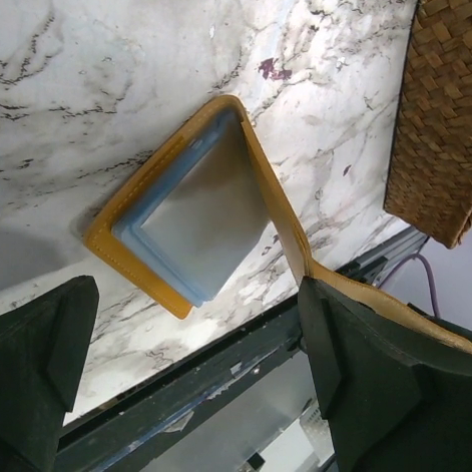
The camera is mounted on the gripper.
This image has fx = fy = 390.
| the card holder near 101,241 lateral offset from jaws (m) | 0.039 to the left |
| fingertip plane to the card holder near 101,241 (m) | 0.020 |
